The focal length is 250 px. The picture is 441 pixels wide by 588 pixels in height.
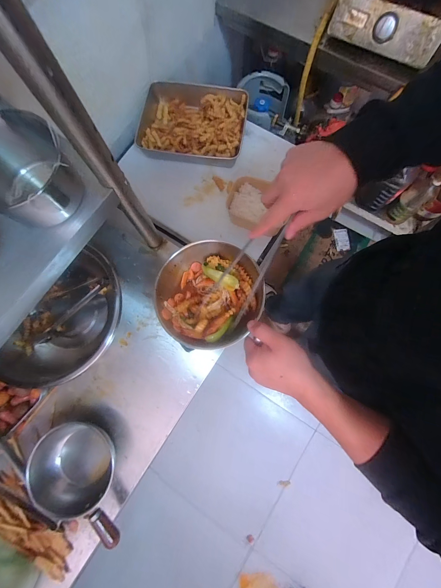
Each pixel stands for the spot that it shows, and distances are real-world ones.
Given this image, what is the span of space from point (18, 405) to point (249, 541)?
50.05 inches

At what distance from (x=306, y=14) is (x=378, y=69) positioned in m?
0.293

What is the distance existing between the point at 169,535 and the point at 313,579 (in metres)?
0.687

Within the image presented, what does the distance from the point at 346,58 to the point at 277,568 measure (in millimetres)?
1980

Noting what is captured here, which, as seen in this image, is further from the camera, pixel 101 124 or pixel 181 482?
pixel 181 482

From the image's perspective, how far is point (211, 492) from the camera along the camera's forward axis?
1.283 m

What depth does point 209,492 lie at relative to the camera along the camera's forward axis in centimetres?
128.1

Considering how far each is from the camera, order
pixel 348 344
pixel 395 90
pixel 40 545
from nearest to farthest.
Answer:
pixel 348 344
pixel 40 545
pixel 395 90

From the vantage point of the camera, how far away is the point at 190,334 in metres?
0.430

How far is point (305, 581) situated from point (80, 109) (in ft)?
5.913

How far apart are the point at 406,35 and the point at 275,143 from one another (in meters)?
0.391

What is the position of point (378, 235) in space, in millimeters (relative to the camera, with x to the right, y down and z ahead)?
(893, -328, 1397)

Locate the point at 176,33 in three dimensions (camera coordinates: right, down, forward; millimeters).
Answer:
(-129, -767, 728)

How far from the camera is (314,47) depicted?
726 millimetres

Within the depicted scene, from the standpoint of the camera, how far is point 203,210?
696 mm

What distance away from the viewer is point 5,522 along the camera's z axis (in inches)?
18.73

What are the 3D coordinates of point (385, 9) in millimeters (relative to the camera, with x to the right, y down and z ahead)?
(413, -715, 621)

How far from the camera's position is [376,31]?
64.6cm

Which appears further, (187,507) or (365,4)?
(187,507)

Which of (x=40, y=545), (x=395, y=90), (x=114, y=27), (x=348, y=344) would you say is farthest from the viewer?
(x=395, y=90)

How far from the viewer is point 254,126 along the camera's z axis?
74.9 cm

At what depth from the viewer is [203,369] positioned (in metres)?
0.551
